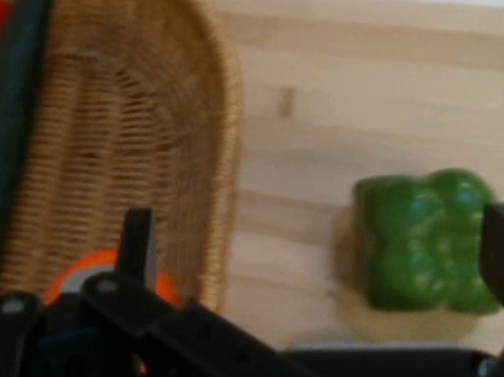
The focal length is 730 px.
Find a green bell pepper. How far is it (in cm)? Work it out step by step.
Position in the image: (421, 225)
Edge pixels: (423, 179), (429, 308)
Size in pixels = sqrt((429 - 423)**2 + (308 - 179)**2) = 129 px
True size ~ 5.6 cm
Depth = focal length * true size / size in pixels = 730 * 5.6 / 129 = 31.7 cm
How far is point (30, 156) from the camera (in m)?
0.442
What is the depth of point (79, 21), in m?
0.469
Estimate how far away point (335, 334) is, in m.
0.364
